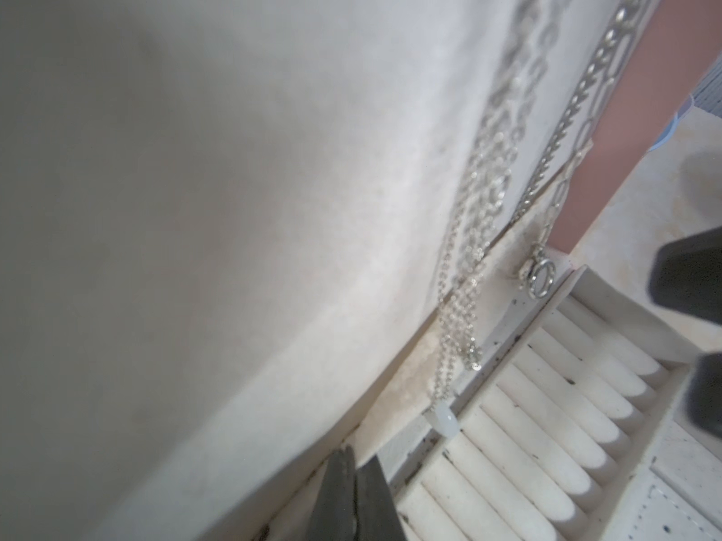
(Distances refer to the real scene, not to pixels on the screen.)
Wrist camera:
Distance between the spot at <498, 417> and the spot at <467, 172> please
17.2 centimetres
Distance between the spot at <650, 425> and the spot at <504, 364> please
9.1 centimetres
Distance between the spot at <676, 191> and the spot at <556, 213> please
20.1 centimetres
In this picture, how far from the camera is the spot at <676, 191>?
31.1 centimetres
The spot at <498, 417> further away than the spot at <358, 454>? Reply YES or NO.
YES
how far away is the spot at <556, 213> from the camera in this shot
21.1 centimetres
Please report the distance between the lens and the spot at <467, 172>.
6.3 centimetres
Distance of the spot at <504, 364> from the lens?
20.2 centimetres
